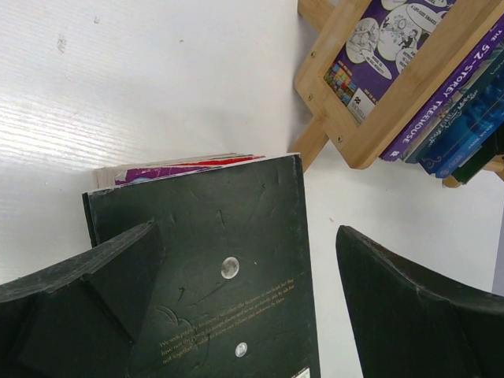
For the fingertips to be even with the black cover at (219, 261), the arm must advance 0.019 m.
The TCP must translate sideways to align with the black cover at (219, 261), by 0.020 m left.
